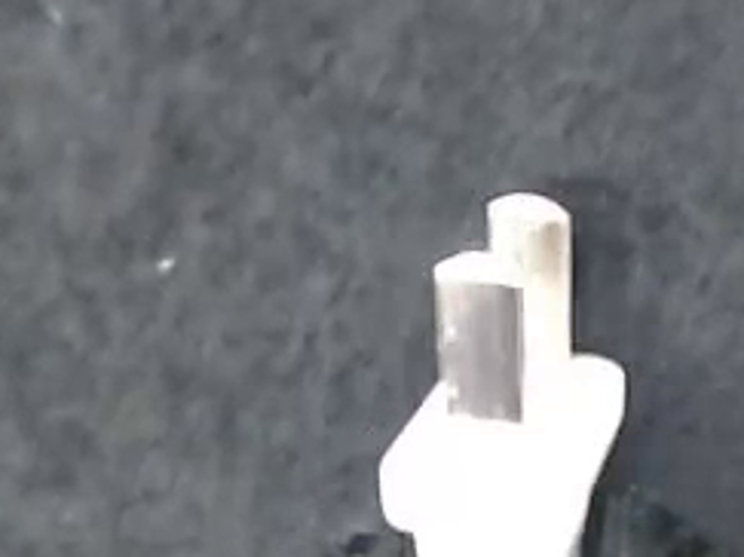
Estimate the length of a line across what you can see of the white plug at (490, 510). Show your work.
Physical size ≈ 1.6 cm
Endpoints: (382, 488), (580, 529)
Size in pixels = √((580 - 382)² + (529 - 488)²) = 202 px
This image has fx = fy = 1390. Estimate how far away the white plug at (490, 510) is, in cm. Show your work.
Depth = focal length · physical size / size in pixels = 1390 · 1.6 / 202 = 11.0 cm
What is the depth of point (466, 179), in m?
0.110
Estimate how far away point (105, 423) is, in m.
0.116
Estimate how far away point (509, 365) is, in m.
0.108
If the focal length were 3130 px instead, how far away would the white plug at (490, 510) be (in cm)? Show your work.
Depth = focal length · physical size / size in pixels = 3130 · 1.6 / 202 = 24.8 cm
